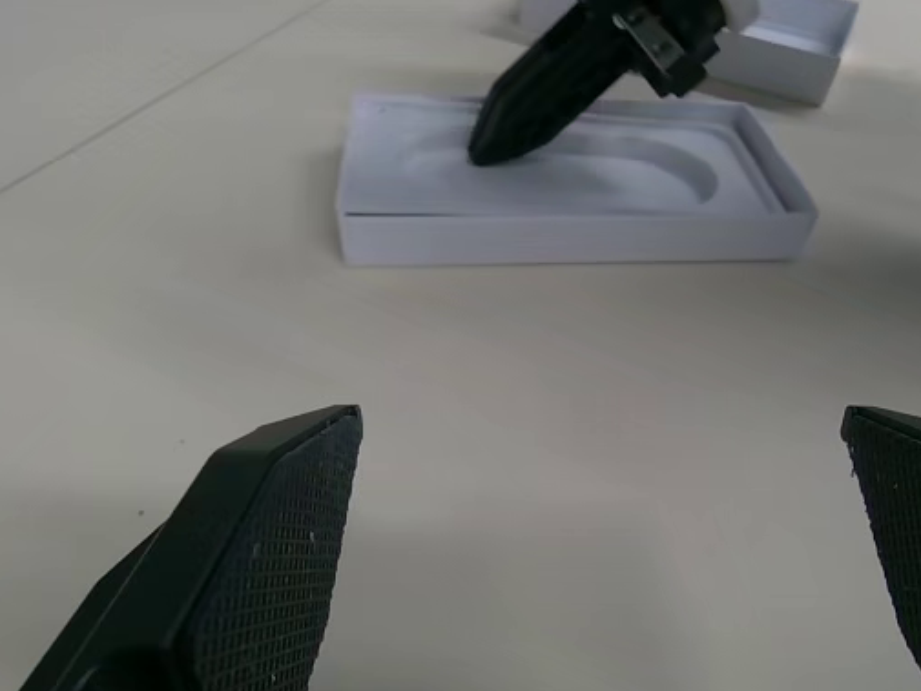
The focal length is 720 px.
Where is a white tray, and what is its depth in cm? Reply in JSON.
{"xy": [673, 181], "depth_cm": 29.7}
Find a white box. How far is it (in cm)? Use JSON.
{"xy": [786, 55], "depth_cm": 35.6}
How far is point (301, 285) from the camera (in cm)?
23.5
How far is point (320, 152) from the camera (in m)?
0.287
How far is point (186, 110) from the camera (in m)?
0.305
